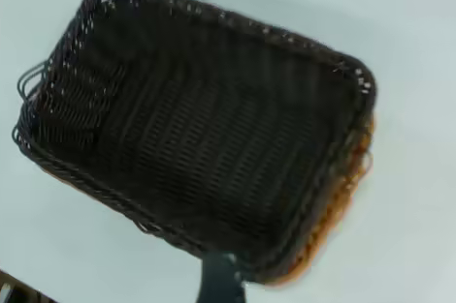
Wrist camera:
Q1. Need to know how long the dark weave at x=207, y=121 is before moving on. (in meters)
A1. 0.306 meters

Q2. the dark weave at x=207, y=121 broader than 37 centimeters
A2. no

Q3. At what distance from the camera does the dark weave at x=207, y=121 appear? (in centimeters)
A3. 64.0 centimeters

